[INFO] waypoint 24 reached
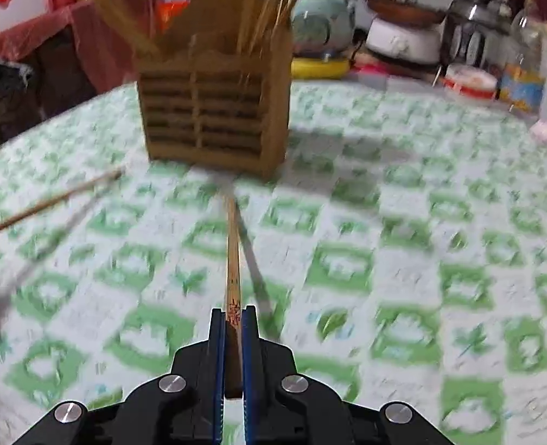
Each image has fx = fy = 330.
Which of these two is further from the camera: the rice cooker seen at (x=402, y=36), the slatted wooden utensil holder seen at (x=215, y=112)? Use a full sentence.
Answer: Given the rice cooker seen at (x=402, y=36) and the slatted wooden utensil holder seen at (x=215, y=112), the farther one from the lens is the rice cooker.
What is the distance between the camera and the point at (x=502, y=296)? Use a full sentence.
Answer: The image puts the point at (x=502, y=296) at a depth of 198 millimeters.
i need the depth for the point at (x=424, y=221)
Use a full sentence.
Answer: The distance between the lens and the point at (x=424, y=221) is 266 millimeters.
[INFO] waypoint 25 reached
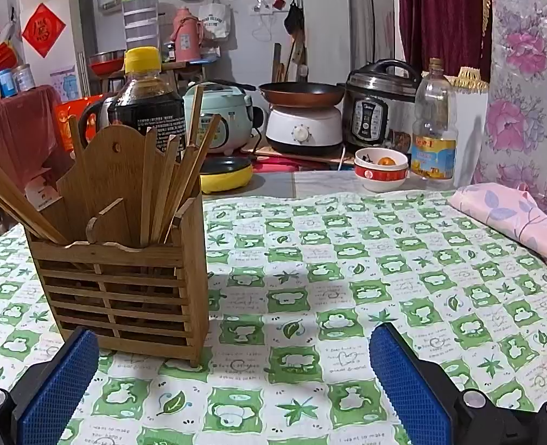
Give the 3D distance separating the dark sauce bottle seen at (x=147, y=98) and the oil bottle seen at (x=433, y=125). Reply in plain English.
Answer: Straight-line distance, the dark sauce bottle seen at (x=147, y=98) to the oil bottle seen at (x=433, y=125): 628 millimeters.
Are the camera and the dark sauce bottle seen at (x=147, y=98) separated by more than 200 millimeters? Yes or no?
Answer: yes
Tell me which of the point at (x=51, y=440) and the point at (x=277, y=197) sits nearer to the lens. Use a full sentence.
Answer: Of the point at (x=51, y=440) and the point at (x=277, y=197), the shallower in depth is the point at (x=51, y=440).
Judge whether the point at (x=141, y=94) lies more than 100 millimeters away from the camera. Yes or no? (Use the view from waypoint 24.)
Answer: yes
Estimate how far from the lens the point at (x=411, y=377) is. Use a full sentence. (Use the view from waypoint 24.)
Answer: Measured from the camera, the point at (x=411, y=377) is 156 millimeters away.
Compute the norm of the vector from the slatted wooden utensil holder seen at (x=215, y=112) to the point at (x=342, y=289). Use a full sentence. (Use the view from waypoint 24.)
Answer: Taking depth into account, the slatted wooden utensil holder seen at (x=215, y=112) and the point at (x=342, y=289) are 195 millimeters apart.
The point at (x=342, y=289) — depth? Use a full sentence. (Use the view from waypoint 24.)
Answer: The estimated depth of the point at (x=342, y=289) from the camera is 209 millimeters.
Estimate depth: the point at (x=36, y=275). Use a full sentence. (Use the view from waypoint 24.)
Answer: Relative to the camera, the point at (x=36, y=275) sits at a depth of 205 millimeters.
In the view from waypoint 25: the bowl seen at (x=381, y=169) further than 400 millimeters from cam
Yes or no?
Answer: yes
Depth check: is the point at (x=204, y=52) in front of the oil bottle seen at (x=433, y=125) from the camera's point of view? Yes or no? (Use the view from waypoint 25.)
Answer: no
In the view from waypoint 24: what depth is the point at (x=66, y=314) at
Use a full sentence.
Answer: The camera sees the point at (x=66, y=314) at a depth of 180 millimeters.
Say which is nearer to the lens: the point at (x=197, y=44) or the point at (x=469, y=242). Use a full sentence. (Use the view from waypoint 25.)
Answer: Comparing the point at (x=197, y=44) with the point at (x=469, y=242), the nearer to the camera is the point at (x=469, y=242).
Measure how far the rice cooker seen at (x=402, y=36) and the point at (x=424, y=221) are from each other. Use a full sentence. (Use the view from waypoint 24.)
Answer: The 3D distance between the rice cooker seen at (x=402, y=36) and the point at (x=424, y=221) comes to 748 millimeters.
